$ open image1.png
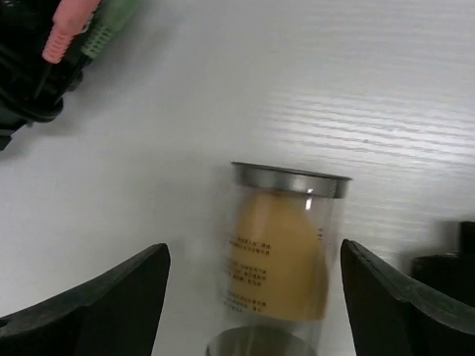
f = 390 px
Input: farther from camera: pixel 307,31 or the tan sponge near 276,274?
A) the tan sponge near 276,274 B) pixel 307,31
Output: B)
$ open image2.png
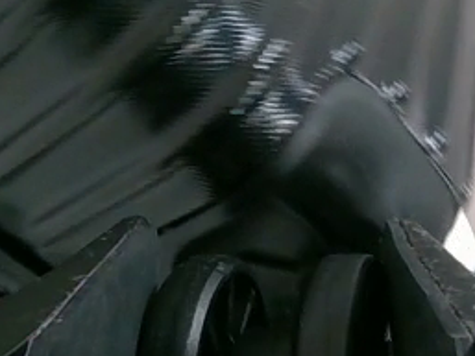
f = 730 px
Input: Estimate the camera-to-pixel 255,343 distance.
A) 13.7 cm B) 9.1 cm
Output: A)
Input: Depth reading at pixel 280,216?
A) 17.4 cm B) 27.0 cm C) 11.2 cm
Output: A)
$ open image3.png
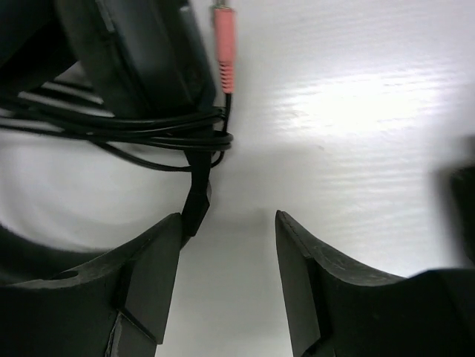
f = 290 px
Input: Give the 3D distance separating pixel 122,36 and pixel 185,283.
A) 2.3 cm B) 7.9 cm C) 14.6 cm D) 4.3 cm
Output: C)
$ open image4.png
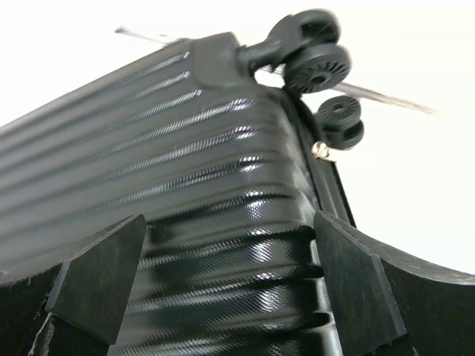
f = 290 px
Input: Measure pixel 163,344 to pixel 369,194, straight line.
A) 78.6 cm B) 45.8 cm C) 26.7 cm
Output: C)
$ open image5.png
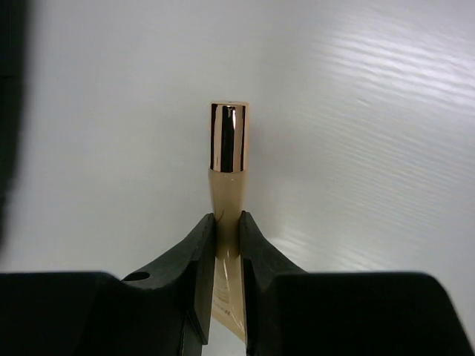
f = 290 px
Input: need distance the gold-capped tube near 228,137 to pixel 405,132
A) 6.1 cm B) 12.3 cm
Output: B)
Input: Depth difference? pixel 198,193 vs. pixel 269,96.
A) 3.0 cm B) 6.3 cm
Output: A)
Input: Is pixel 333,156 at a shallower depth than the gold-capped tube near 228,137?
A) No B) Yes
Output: A)
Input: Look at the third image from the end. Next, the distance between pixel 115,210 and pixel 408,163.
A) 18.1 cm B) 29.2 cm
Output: A)
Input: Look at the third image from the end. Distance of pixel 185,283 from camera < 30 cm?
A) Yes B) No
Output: A)
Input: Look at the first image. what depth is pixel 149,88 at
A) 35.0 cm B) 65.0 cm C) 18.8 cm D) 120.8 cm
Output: C)
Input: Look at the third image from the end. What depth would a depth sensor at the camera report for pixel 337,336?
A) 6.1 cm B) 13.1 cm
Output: A)
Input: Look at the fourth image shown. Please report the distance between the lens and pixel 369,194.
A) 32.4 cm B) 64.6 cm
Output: A)
